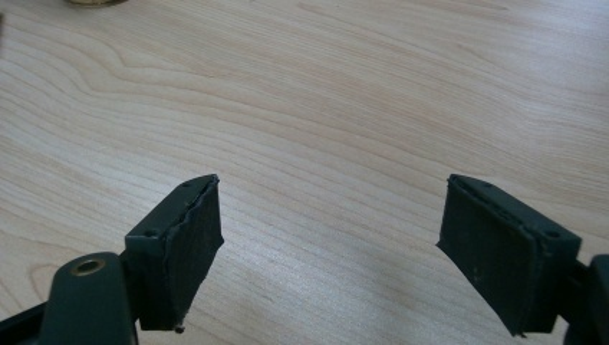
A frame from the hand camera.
Comparing the surface at [142, 33] and the surface at [535, 278], the more distant object is the surface at [142, 33].
Comparing the surface at [296, 309] and the surface at [101, 95], the more distant object is the surface at [101, 95].
Comparing the surface at [570, 66] and the surface at [183, 275], the more distant object is the surface at [570, 66].
Looking through the camera, the surface at [601, 140] is about 0.163 m away.
